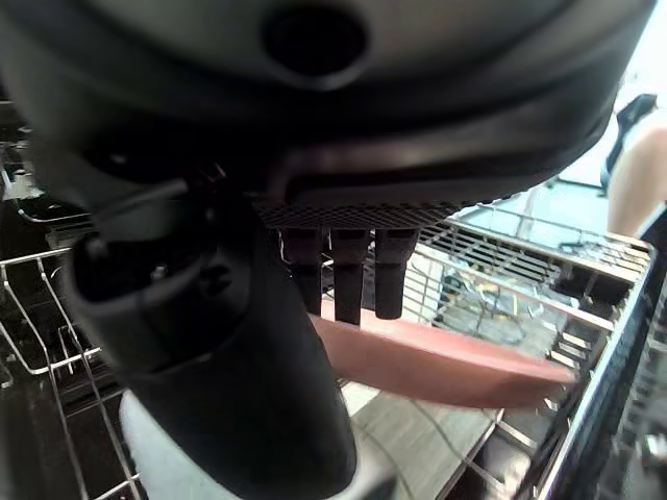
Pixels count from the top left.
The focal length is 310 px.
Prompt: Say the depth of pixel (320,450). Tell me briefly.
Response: That's 0.082 m.

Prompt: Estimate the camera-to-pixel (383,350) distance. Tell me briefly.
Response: I'd say 0.114 m.

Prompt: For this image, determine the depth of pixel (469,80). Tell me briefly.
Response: Around 0.043 m.

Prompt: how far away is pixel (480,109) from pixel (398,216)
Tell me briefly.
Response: Close to 0.037 m.

